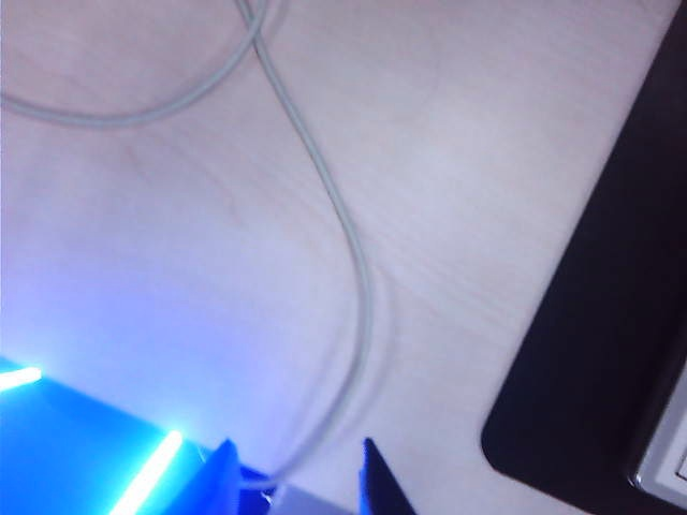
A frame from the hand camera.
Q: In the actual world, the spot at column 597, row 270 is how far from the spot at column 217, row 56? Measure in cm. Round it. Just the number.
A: 20
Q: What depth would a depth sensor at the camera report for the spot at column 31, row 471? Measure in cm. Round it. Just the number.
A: 22
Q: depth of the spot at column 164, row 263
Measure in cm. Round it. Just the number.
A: 22
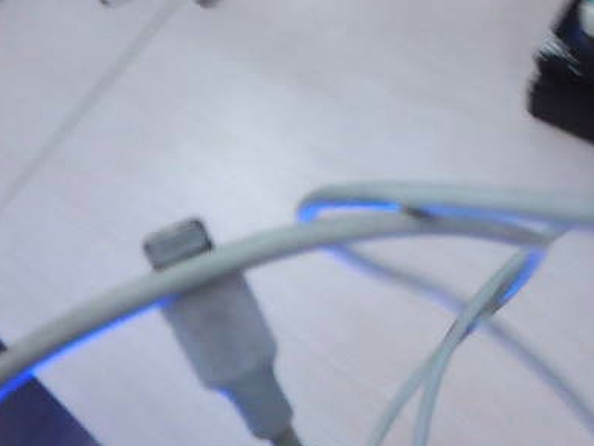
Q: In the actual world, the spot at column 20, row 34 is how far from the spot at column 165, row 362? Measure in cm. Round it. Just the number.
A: 37
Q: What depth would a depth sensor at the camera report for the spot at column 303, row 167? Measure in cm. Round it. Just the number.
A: 48
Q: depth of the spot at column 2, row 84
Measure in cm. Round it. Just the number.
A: 64
